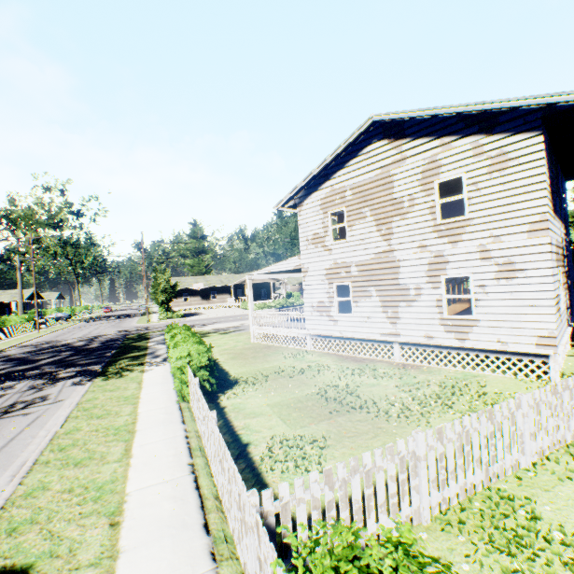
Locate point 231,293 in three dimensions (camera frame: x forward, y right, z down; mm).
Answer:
(58354, -10855, 1290)

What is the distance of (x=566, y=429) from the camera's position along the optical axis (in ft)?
18.8

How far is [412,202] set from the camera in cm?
1165

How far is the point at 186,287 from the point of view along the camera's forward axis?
53838 millimetres

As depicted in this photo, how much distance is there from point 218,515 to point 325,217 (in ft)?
41.6

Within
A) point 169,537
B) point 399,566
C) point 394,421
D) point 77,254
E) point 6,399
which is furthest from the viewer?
point 77,254

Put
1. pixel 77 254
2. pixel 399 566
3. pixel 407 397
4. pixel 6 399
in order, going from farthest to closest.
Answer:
pixel 77 254 → pixel 6 399 → pixel 407 397 → pixel 399 566

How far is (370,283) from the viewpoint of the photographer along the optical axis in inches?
519

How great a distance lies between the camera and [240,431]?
7.46m

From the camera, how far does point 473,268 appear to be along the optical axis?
33.6 feet

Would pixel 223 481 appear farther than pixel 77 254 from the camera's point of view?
No

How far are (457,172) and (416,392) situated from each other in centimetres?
767

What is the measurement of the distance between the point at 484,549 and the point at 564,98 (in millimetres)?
10709

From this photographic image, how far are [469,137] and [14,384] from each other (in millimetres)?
21187

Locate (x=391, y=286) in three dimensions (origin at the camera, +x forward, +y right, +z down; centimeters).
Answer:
(1247, 440, -4)

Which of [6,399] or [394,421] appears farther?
[6,399]

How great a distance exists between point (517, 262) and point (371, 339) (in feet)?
20.2

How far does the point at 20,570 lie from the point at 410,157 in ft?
46.9

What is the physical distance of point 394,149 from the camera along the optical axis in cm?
1205

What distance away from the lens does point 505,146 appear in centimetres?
941

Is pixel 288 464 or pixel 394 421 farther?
pixel 394 421

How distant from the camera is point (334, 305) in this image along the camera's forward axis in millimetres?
14683

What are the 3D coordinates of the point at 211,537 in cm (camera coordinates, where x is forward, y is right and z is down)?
(421, -106, 351)
